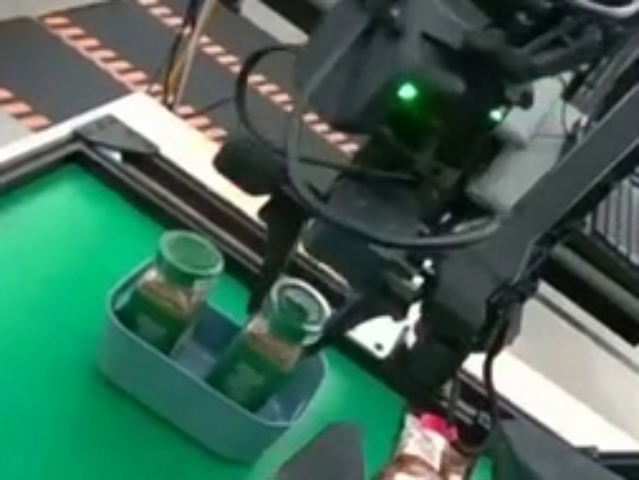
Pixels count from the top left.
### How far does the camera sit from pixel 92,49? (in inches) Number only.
109.6

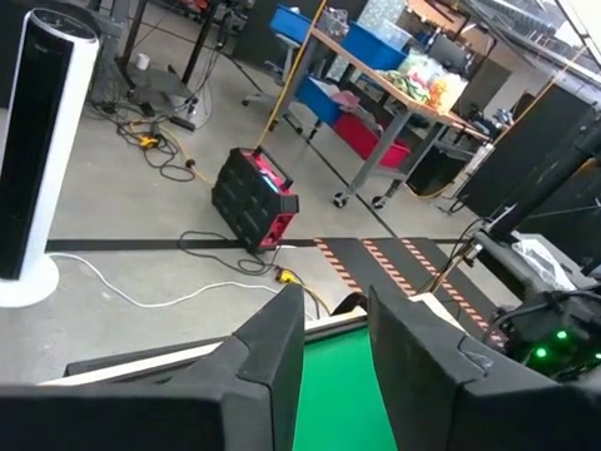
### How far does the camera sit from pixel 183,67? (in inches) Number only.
146.5

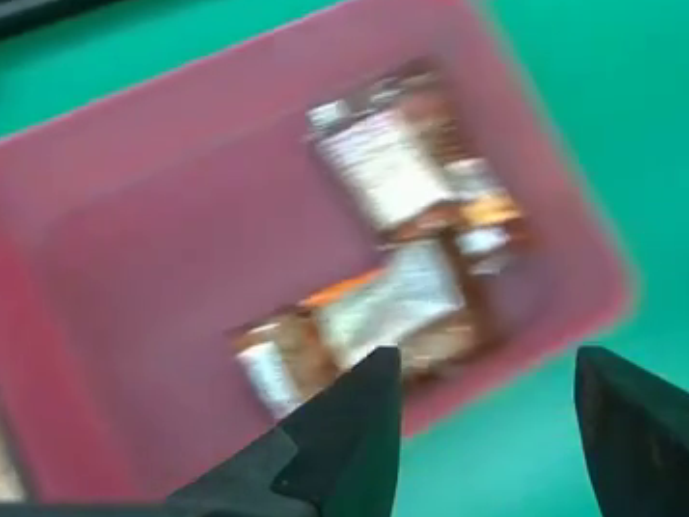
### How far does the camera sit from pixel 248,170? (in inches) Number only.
13.4

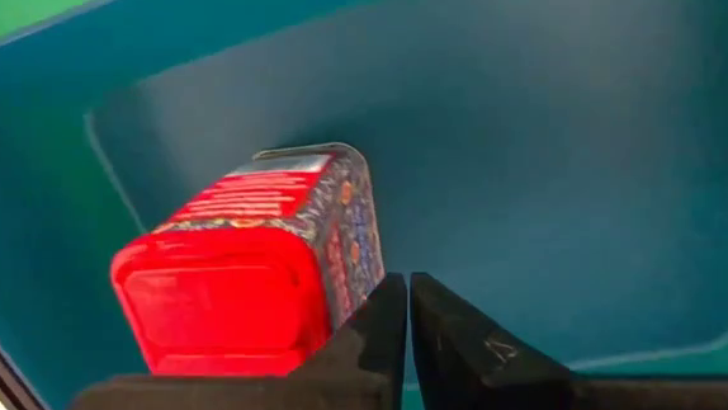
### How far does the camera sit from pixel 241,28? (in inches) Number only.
5.7

